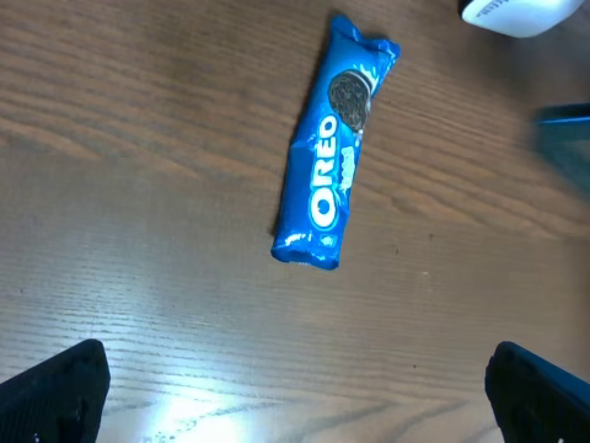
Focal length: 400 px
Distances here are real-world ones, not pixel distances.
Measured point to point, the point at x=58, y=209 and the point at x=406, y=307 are thirty centimetres apart.
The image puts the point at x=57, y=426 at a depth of eight centimetres.
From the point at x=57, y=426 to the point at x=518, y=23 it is forty-four centimetres.
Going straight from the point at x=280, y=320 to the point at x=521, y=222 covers twenty-seven centimetres.
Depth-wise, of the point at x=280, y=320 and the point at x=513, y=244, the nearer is the point at x=280, y=320.
